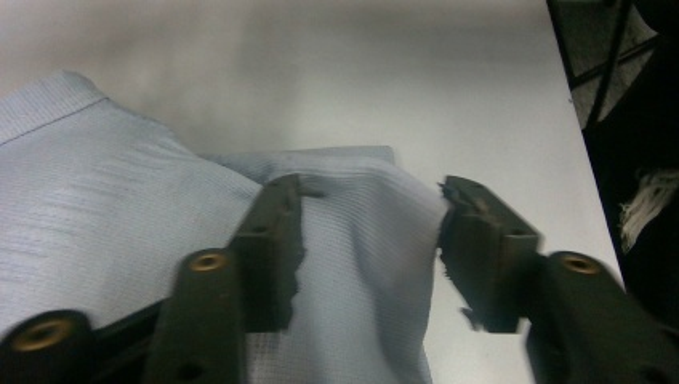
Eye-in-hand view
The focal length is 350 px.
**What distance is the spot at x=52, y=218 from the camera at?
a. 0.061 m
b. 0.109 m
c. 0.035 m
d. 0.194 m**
b.

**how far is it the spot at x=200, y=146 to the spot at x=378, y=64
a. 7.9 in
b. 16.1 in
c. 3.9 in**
c.

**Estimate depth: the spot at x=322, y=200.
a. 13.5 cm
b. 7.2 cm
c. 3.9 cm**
a.

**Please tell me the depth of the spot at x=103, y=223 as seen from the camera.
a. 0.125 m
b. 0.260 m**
a.

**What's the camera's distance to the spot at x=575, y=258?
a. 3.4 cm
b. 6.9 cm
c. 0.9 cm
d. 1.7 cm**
b.

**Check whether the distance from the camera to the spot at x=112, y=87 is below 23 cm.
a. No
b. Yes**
b.

